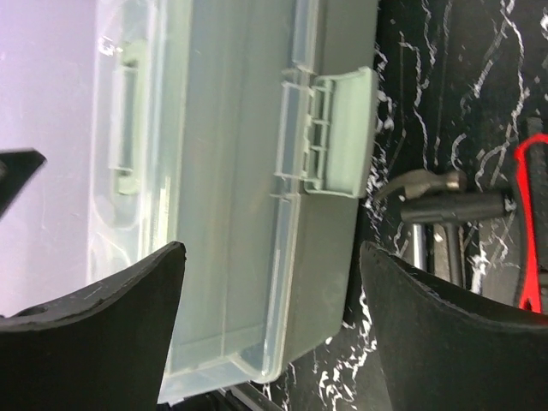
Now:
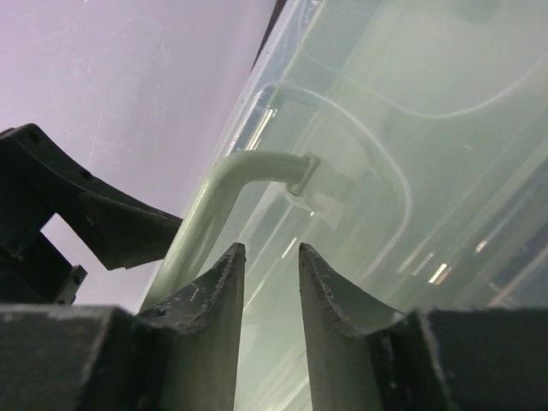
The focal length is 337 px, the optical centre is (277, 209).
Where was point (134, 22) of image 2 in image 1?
[52, 67]
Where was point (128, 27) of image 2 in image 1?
[49, 73]
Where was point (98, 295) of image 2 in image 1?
hidden
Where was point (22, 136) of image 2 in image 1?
moved
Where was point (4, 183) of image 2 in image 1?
out of view
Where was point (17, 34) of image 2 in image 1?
out of view
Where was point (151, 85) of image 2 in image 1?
[83, 117]
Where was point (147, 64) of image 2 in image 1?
[75, 100]
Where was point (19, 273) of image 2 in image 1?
out of view
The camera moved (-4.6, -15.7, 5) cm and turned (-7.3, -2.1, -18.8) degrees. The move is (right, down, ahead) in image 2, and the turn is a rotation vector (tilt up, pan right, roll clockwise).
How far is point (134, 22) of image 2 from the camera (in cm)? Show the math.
Same point in image 1: (52, 67)
Lens distortion: small
Without the rotation = (52, 67) rotated by (7.3, 2.1, 18.8) degrees = (120, -51)
Parallax in y = -51 - 22 = -73 px
Pixels from centre = -51 - 209 = -260 px
Depth = (focal length * move down - pixels from centre * move ahead) / parallax = (337 * (-15.7) - (-260) * 5) / (-73) = (-5290.9 - (-1300)) / (-73) = -3990.9 / (-73) = 54.7 cm
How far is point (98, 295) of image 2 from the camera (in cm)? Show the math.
Same point in image 1: hidden, so can't triangulate
Depth by eye ~ 70.1 cm
